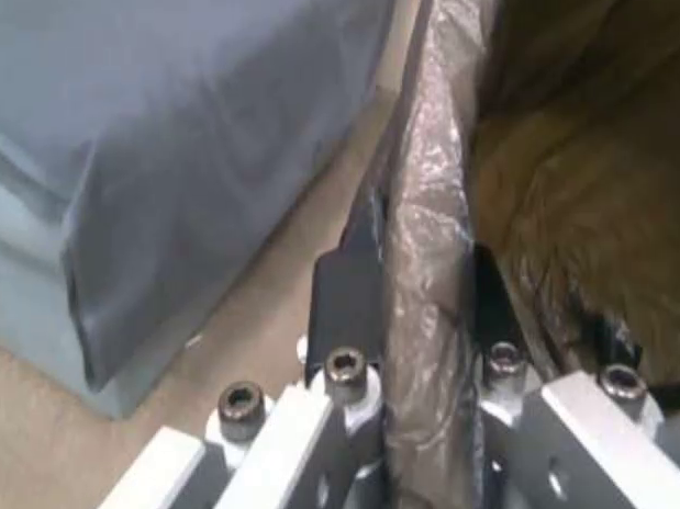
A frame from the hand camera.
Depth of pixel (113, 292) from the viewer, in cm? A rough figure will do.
Around 46 centimeters.
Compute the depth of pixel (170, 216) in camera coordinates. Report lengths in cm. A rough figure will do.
It's 50 centimeters away.
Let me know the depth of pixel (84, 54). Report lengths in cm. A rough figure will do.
Roughly 50 centimeters from the viewpoint.
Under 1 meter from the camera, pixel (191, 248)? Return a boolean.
True
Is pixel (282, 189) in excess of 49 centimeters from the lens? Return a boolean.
True
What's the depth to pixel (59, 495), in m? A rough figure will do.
Its depth is about 0.56 meters.
